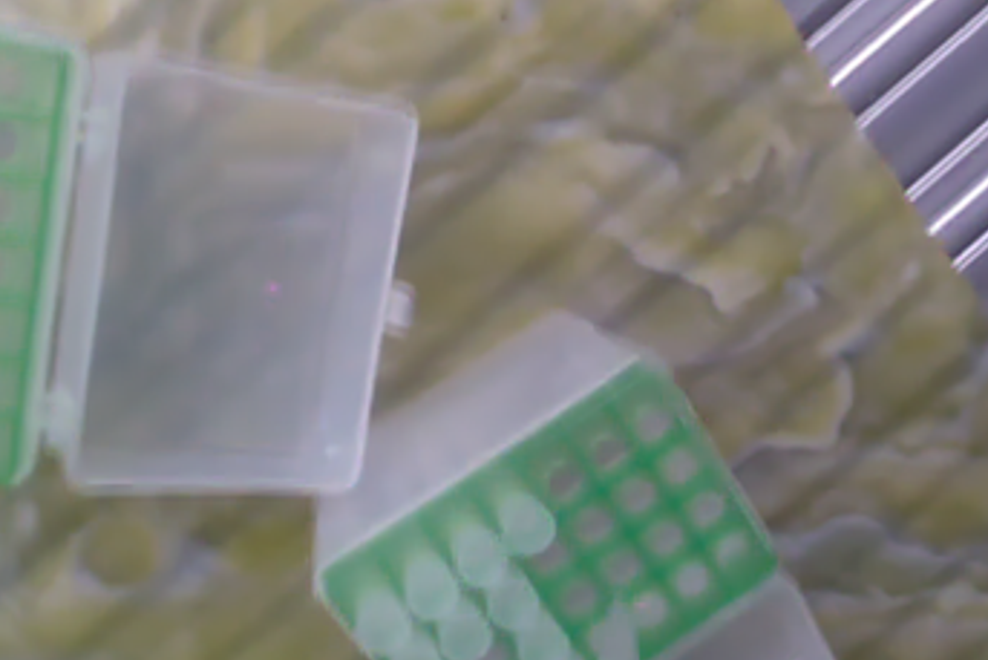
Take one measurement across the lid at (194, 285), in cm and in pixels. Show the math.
Physical span: about 9.6 cm
Edges: (68, 266), (385, 314)
Span in pixels = sqrt((385 - 68)^2 + (314 - 266)^2) = 321 px
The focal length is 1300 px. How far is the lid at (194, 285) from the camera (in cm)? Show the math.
Depth = focal length * physical span / span in pixels = 1300 * 9.6 / 321 = 38.9 cm
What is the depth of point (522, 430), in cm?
40.2
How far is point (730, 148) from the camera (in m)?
0.532
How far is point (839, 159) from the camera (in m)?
0.546
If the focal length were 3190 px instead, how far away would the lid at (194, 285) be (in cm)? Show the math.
Depth = focal length * physical span / span in pixels = 3190 * 9.6 / 321 = 95.4 cm
